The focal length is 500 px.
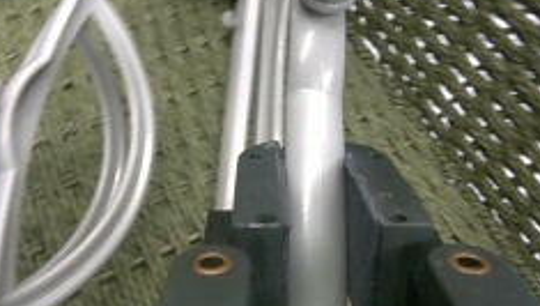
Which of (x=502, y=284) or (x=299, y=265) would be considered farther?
(x=299, y=265)

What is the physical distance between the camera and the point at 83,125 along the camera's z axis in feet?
0.783

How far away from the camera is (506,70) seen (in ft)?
0.662

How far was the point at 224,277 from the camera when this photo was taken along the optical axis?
0.226 feet

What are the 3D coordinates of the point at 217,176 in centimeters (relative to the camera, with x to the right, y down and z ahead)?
(-2.5, 1.1, 23.5)

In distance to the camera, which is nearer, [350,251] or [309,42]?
[350,251]

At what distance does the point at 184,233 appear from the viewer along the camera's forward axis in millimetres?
220

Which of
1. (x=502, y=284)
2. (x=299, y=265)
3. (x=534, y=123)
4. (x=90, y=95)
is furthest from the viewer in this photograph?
(x=90, y=95)

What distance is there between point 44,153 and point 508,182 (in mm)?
211

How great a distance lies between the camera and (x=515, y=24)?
19.1 cm

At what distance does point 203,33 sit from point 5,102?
0.475 feet

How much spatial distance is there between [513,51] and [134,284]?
0.588 feet

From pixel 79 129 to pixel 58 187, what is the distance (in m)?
0.031

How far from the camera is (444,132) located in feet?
0.809

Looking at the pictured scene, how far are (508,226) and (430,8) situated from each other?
0.351 feet

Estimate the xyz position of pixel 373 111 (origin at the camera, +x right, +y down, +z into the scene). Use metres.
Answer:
(0.054, -0.022, 0.263)

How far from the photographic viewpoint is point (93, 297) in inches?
7.94

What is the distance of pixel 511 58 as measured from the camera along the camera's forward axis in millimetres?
198

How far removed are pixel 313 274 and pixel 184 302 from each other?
34 millimetres

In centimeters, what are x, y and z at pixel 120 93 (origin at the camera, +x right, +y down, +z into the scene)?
(-5.8, -2.3, 19.3)

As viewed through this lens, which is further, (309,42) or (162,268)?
(162,268)

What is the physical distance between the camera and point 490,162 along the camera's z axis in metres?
0.227

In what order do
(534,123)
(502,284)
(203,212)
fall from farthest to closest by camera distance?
1. (203,212)
2. (534,123)
3. (502,284)
